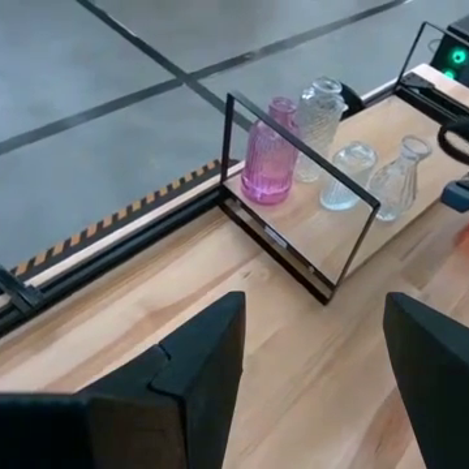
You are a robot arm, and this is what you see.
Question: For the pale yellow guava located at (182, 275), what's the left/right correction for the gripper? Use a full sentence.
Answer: This image doesn't seem to have a pale yellow guava in it.

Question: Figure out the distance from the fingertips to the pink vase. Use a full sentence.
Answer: The straight-line distance between the gripper tips and the pink vase is 39.0 centimeters.

